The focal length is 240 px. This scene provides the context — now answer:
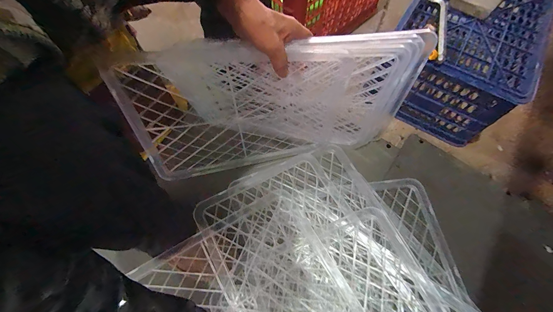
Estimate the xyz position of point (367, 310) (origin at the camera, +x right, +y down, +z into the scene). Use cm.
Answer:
(16.7, 28.1, 44.4)

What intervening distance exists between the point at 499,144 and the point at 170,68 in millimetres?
849

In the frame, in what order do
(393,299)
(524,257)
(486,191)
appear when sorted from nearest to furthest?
(393,299) → (524,257) → (486,191)

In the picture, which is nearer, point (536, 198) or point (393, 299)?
point (393, 299)

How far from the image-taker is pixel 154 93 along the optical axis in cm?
44.4

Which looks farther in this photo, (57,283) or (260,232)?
(260,232)

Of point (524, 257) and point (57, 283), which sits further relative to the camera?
point (524, 257)

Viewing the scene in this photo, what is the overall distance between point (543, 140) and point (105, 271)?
1017 mm

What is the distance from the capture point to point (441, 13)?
62.7 cm

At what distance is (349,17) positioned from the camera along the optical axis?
0.826 m

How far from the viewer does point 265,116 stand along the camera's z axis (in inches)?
22.23

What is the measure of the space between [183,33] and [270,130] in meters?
0.576

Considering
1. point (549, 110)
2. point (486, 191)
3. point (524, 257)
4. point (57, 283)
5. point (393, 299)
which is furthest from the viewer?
point (549, 110)

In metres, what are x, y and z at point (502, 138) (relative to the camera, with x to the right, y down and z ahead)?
(0.629, -0.049, 0.676)

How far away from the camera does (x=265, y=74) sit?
44.7cm

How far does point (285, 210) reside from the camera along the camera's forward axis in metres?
0.540

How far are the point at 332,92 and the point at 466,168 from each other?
0.436m

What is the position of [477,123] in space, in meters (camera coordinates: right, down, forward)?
(0.504, -0.081, 0.612)

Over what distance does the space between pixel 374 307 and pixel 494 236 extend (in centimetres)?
36.6

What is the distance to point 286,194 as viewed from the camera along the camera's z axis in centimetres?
55.4

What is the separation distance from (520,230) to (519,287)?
124 mm

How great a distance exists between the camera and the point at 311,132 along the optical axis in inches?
24.00

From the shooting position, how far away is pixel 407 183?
59.1 cm
